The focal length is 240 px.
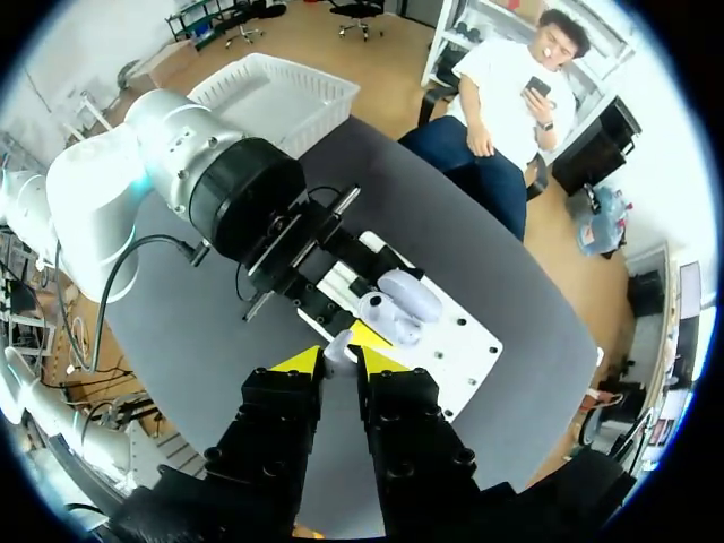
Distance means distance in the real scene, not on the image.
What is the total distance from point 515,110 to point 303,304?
3.253ft

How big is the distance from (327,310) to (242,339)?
22.2 centimetres

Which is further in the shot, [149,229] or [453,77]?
[453,77]

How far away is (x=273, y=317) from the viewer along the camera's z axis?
1.069ft

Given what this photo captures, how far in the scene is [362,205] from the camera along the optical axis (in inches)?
14.69

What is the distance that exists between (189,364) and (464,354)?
0.434 meters

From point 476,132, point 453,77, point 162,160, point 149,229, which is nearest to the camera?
point 162,160

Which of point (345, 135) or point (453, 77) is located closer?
point (345, 135)

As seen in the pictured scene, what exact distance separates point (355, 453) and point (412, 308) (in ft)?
0.964

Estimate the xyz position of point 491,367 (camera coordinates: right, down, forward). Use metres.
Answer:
(0.230, 0.167, 0.311)

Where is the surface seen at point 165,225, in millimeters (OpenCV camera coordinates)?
(-345, -72, 351)

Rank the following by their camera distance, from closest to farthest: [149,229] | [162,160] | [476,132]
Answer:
[162,160]
[149,229]
[476,132]

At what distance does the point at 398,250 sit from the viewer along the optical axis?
0.358 m

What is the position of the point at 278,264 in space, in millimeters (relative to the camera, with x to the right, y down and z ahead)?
(-48, 0, 160)

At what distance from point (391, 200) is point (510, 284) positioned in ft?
0.841

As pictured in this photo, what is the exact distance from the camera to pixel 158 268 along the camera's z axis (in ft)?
1.091

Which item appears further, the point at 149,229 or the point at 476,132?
the point at 476,132

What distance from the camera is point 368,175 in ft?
1.270

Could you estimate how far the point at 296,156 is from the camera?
385 mm

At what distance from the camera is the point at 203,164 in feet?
0.476

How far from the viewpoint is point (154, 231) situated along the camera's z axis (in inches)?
13.68

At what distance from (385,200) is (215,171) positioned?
1.024 ft

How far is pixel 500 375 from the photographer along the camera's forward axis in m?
0.313
